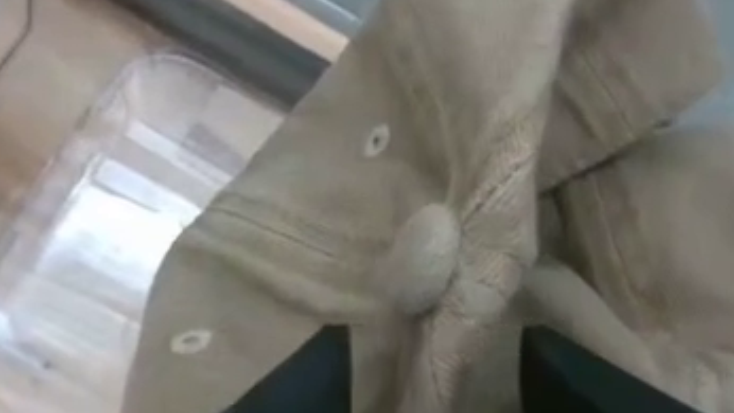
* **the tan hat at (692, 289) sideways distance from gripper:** 6.2cm to the right.
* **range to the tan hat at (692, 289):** 15.6cm.
